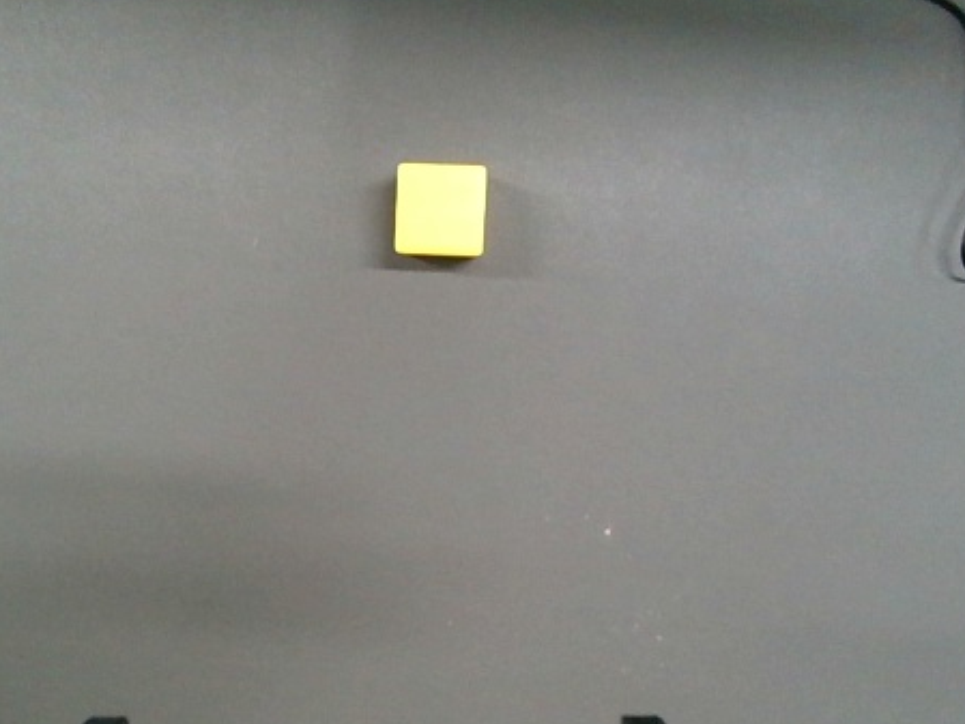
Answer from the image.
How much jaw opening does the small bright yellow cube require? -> 2.1 in
